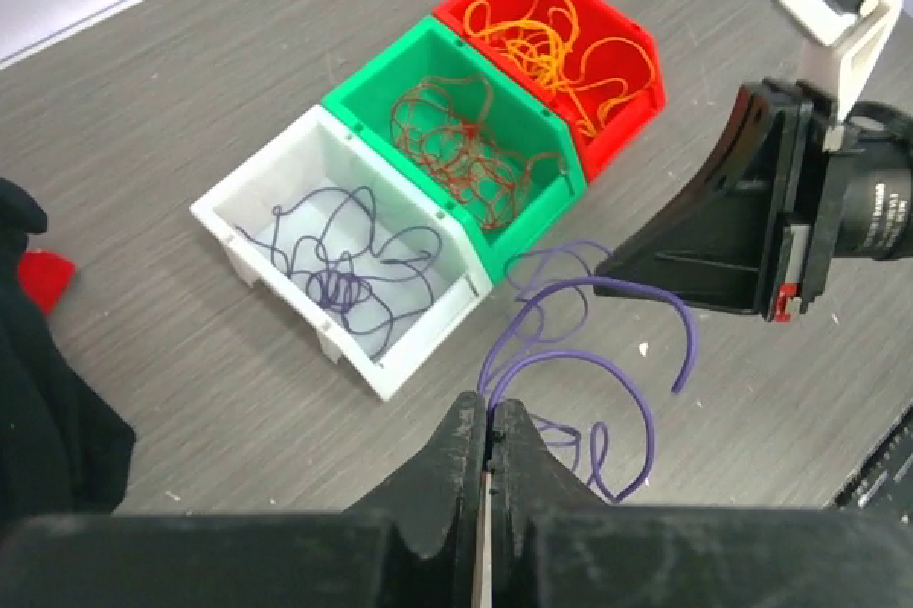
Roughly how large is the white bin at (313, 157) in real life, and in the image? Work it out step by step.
Actual size ≈ 18.5 cm
Edges: (249, 160), (444, 337)
Size in pixels = √((444 − 249)² + (337 − 160)²) = 263 px
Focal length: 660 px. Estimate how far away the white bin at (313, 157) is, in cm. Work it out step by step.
Distance = focal length × actual size ÷ size in pixels = 660 × 18.5 ÷ 263 = 46.4 cm
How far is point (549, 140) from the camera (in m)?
0.516
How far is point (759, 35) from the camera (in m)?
0.668
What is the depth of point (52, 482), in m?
0.384
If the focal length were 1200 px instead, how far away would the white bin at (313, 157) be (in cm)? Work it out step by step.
Distance = focal length × actual size ÷ size in pixels = 1200 × 18.5 ÷ 263 = 84.4 cm
